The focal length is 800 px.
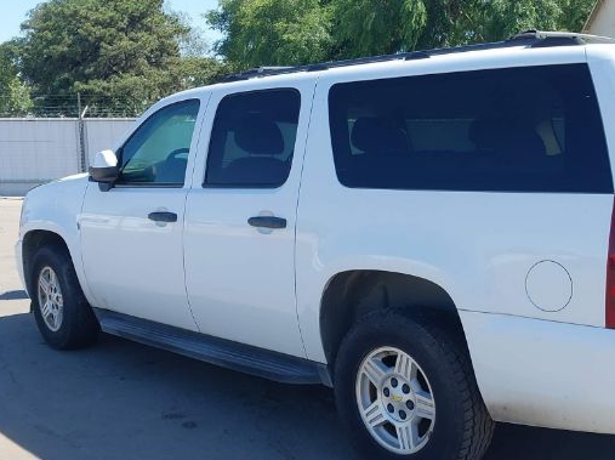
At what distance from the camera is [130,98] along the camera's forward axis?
2224 inches

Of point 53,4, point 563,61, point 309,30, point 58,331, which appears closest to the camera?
point 563,61

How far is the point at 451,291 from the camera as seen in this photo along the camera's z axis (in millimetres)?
3508

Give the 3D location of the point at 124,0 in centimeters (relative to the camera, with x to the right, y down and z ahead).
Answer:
(-1312, -1649, 5978)

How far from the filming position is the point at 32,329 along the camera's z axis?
7457 mm

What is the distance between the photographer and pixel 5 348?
6799 mm

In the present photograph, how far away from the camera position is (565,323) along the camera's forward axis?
3.16m

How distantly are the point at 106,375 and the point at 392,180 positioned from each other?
3075 millimetres

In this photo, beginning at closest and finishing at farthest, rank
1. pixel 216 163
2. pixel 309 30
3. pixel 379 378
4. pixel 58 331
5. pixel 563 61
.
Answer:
pixel 563 61 → pixel 379 378 → pixel 216 163 → pixel 58 331 → pixel 309 30

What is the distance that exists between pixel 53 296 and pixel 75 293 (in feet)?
1.36

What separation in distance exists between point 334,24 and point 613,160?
32733mm

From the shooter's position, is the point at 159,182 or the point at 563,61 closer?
the point at 563,61

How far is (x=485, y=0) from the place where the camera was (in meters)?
28.9

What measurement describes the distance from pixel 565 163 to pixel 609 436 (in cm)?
210

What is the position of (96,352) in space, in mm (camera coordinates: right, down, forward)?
(-1684, 984, 6549)

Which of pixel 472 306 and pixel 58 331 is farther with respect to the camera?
pixel 58 331

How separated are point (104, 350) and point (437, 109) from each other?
12.8ft

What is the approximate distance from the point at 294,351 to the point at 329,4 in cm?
3513

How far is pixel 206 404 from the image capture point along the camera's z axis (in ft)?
17.3

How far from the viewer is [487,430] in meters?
3.66

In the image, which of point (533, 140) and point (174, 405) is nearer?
point (533, 140)

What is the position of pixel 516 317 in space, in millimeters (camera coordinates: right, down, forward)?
(874, 365, 3305)

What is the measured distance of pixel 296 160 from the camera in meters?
4.40
